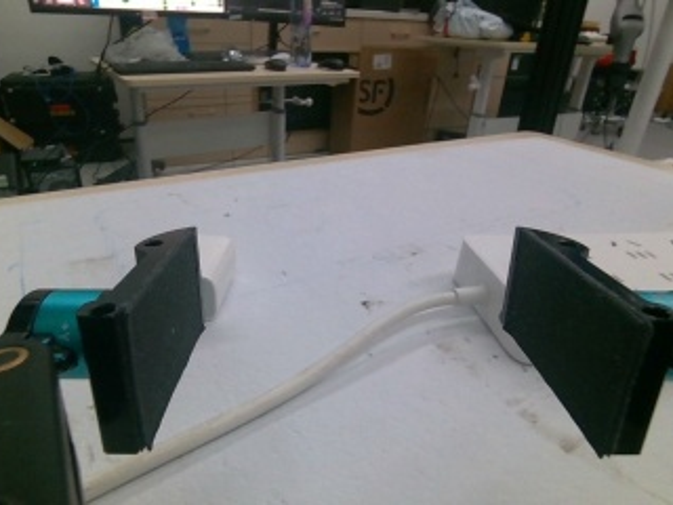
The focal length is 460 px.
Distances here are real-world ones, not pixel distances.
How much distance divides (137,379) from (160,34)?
5.891 ft

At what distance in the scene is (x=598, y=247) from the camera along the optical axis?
0.28m

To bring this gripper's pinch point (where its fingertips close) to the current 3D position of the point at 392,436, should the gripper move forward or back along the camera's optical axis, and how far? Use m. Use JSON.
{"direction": "forward", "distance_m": 0.072}

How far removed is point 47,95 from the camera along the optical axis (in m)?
2.26

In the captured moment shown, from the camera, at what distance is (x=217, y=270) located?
0.24 meters

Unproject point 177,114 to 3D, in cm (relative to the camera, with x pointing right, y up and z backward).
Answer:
(-78.7, 68.2, -221.8)

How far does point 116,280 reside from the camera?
0.27m

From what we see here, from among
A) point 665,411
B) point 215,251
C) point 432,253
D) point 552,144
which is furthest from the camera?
point 552,144

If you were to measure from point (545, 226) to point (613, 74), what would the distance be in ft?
7.78

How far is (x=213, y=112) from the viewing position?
2286 mm

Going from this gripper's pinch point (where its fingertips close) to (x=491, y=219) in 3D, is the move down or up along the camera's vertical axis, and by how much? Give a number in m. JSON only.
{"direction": "up", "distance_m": 0.029}

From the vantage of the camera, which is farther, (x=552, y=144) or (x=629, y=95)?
(x=629, y=95)

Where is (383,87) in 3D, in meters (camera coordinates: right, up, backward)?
(0.274, 0.965, -2.681)

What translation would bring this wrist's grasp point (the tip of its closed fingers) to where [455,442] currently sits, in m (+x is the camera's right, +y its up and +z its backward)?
(0.043, -0.074, -0.071)

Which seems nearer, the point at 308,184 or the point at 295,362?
the point at 295,362

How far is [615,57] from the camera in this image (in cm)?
205.7

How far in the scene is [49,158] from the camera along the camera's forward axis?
1491mm

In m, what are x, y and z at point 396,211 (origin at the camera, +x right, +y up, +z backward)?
(0.051, 0.035, -0.393)

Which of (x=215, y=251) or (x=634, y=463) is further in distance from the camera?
(x=215, y=251)

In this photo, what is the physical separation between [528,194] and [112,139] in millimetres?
2523

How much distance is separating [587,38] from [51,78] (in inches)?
108.09

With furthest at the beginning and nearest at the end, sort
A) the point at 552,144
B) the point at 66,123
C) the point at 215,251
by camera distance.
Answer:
the point at 66,123 > the point at 552,144 > the point at 215,251

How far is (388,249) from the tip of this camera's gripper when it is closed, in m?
0.22

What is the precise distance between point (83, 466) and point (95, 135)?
265.9cm

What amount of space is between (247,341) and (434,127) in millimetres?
2953

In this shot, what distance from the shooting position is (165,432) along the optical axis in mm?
177

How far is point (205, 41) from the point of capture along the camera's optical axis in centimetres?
224.2
